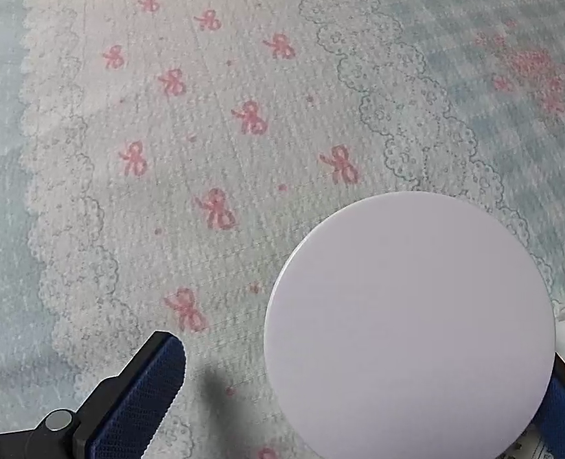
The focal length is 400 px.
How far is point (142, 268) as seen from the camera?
0.145 metres

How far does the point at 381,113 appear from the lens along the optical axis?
0.157m

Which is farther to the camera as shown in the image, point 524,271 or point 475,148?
point 475,148

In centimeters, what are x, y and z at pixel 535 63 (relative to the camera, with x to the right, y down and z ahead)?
(12.6, -8.7, 16.1)

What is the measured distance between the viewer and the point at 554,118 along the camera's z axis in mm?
152

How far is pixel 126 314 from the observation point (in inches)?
5.53

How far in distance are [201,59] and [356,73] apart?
70 millimetres

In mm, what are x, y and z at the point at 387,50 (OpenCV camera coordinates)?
(46, -83, 166)

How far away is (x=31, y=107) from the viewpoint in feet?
0.556

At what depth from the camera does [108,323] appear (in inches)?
5.51

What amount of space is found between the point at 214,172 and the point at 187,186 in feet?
0.039

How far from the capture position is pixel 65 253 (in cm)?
14.8

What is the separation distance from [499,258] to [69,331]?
0.151 meters

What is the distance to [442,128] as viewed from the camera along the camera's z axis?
0.504 ft

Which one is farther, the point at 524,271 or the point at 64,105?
the point at 64,105

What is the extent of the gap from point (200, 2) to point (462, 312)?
0.618 ft
